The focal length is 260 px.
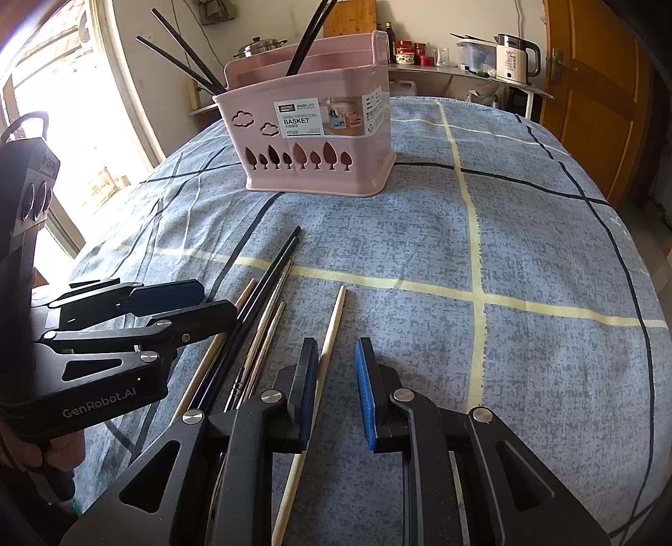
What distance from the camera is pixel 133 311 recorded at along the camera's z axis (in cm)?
12.5

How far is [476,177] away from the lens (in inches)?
8.10

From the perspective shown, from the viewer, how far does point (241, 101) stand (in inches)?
6.62

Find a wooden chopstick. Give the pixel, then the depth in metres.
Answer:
(331, 328), 0.134 metres

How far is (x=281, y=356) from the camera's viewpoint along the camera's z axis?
13.1 cm

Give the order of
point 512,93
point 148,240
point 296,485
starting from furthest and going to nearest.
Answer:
point 512,93
point 148,240
point 296,485

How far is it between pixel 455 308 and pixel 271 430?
11.0 cm

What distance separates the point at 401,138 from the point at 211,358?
30.2cm

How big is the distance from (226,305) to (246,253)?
59 millimetres

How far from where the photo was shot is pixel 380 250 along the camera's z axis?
166mm

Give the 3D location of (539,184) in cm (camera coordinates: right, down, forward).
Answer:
(21.5, -10.3, 19.3)

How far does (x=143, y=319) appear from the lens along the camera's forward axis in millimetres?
160

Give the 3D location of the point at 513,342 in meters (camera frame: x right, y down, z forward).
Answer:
(0.096, 0.032, 0.111)

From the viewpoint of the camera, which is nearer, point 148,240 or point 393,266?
point 393,266

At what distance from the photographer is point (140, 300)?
128 millimetres

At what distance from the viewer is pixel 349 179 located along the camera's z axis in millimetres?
205

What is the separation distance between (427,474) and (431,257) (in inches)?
5.16

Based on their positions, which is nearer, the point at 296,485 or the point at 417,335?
the point at 296,485
